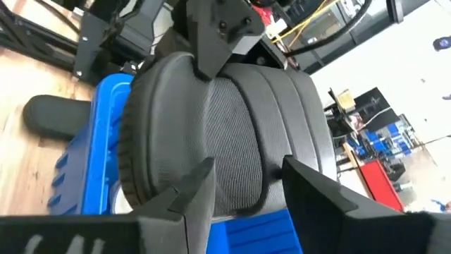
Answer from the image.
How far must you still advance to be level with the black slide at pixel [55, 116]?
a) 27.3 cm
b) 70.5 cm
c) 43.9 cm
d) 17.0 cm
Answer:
a
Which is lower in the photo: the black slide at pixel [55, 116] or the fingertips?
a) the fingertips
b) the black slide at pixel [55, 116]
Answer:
a
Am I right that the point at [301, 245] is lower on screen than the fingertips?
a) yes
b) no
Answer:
a
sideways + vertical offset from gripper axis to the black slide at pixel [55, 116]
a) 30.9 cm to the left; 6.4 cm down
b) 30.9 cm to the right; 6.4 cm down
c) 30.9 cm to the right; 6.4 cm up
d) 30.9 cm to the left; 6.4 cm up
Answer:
a
